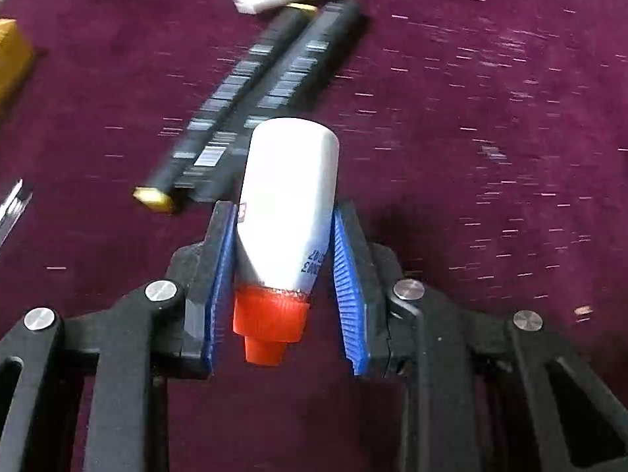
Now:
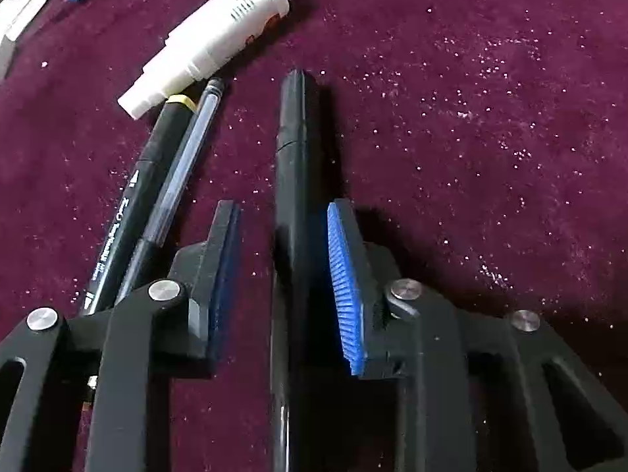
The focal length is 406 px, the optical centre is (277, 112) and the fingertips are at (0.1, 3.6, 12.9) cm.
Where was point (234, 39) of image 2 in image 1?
out of view
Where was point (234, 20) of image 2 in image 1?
out of view
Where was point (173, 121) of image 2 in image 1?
[289, 19]
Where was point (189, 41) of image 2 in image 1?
out of view
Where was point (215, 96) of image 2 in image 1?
[332, 13]
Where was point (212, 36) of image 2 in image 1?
out of view
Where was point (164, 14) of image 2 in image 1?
out of view
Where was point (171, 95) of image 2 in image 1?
[290, 3]
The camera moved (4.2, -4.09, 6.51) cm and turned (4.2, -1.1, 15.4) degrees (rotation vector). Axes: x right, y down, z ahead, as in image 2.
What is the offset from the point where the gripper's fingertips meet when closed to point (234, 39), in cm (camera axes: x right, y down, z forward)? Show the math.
Same point in image 1: out of view, so can't triangulate
Estimated depth ≈ 18.9 cm
Right of the camera = (x - centre x) × depth / focal length = (234 - 277) × 18.9 / 406 = -2.0 cm
Down from the camera = (y - centre y) × depth / focal length = (39 - 112) × 18.9 / 406 = -3.4 cm
Offset = (right, down, depth) - fingertips = (-2.0, -3.4, 18.9) - (0.1, 3.6, 12.9) = (-2.1, -7.0, 6.0) cm
Would the fingertips close on that exact spot? no
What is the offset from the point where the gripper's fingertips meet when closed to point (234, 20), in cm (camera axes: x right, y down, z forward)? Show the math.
Same point in image 1: out of view, so can't triangulate
Estimated depth ≈ 18.6 cm
Right of the camera = (x - centre x) × depth / focal length = (234 - 277) × 18.6 / 406 = -2.0 cm
Down from the camera = (y - centre y) × depth / focal length = (20 - 112) × 18.6 / 406 = -4.2 cm
Offset = (right, down, depth) - fingertips = (-2.0, -4.2, 18.6) - (0.1, 3.6, 12.9) = (-2.1, -7.8, 5.7) cm
Would the fingertips close on that exact spot? no
